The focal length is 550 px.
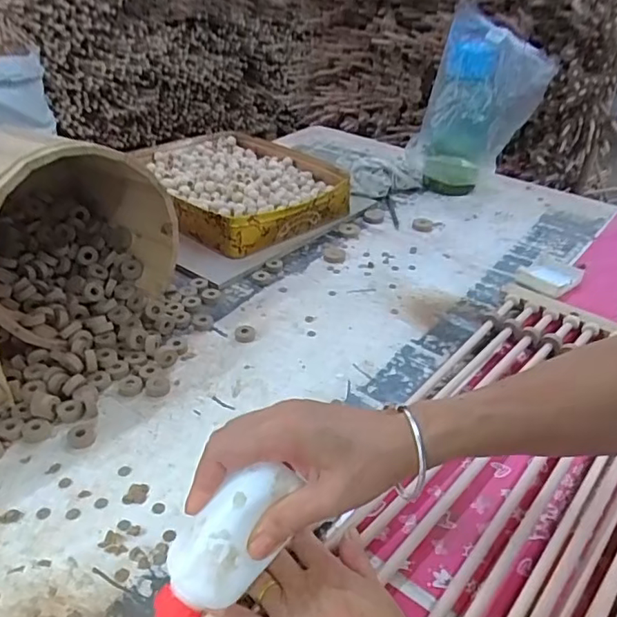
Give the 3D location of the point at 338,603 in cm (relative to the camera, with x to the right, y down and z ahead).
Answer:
(2.0, 19.6, 35.0)

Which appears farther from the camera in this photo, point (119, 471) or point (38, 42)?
point (38, 42)

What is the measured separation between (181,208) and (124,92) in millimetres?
1893

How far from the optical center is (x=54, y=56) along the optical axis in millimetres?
2140

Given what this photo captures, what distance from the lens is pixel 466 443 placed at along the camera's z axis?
0.34m

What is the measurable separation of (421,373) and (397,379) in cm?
3.1

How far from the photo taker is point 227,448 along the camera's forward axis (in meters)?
0.33

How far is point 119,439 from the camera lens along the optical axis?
535mm

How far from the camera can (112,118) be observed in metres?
2.48

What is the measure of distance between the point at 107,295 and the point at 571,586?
591 millimetres

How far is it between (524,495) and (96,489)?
1.269 feet

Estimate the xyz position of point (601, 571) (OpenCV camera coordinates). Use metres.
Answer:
(0.234, 0.211, 0.421)

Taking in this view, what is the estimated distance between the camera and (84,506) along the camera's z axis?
0.47 meters

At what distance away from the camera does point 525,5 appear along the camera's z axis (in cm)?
136.2

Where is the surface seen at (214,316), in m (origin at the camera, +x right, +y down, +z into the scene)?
(-0.123, 0.012, 0.714)

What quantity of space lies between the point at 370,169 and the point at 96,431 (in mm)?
703

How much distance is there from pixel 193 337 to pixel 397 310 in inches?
10.73

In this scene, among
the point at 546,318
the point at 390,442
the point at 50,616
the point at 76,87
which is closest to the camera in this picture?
the point at 390,442

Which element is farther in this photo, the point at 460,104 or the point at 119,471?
the point at 460,104

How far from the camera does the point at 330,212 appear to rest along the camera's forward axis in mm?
921

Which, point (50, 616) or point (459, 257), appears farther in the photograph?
point (459, 257)

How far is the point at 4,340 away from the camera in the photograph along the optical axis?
2.043 ft

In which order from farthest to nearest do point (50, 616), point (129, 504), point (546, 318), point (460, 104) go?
1. point (460, 104)
2. point (546, 318)
3. point (129, 504)
4. point (50, 616)
